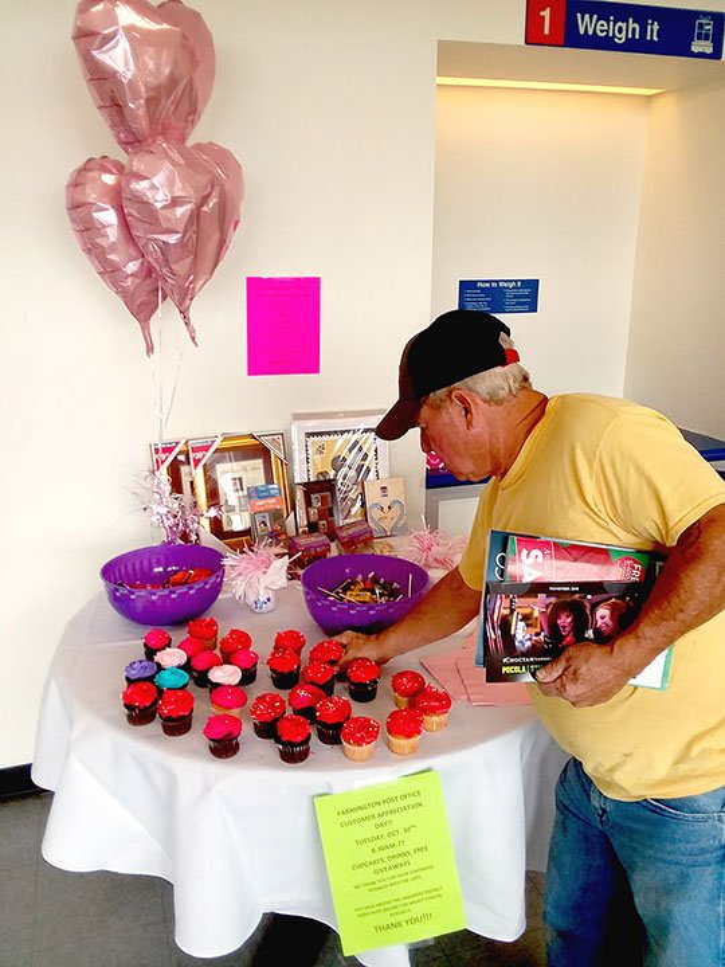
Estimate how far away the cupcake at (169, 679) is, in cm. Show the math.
Endpoints: (154, 679), (189, 679)
True size ≈ 6.3 cm
Size in the image = 189 − 154 = 35 px
Focal length ≈ 800 px
Depth = focal length × true size ÷ size in the image = 800 × 6.3 ÷ 35 = 144.0 cm
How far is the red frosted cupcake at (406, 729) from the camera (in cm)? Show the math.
Endpoints: (404, 708), (404, 755)
True size ≈ 7.6 cm
Size in the image = 755 − 708 = 47 px
Depth = focal length × true size ÷ size in the image = 800 × 7.6 ÷ 47 = 129.4 cm
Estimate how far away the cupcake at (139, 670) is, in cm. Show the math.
Endpoints: (124, 670), (158, 670)
True size ≈ 6.1 cm
Size in the image = 158 − 124 = 34 px
Depth = focal length × true size ÷ size in the image = 800 × 6.1 ÷ 34 = 143.5 cm
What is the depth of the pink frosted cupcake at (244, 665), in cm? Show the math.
Endpoints: (244, 648), (244, 686)
True size ≈ 7.0 cm
Size in the image = 686 − 648 = 38 px
Depth = focal length × true size ÷ size in the image = 800 × 7.0 ÷ 38 = 147.4 cm
